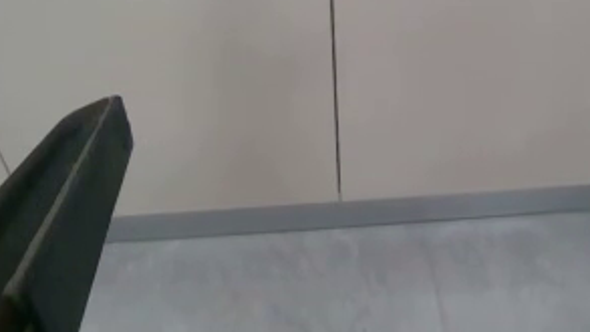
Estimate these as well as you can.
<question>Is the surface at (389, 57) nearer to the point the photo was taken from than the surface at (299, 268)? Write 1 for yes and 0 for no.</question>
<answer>1</answer>
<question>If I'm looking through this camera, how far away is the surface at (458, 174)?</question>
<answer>808 millimeters</answer>
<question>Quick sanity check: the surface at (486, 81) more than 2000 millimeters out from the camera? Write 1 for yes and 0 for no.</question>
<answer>0</answer>
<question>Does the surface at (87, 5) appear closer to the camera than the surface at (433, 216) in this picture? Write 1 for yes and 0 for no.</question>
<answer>1</answer>
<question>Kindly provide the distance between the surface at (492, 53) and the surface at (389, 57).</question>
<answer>109 millimeters</answer>
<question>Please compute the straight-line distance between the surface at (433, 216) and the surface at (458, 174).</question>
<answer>153 millimeters</answer>
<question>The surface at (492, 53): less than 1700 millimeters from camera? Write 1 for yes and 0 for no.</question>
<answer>1</answer>
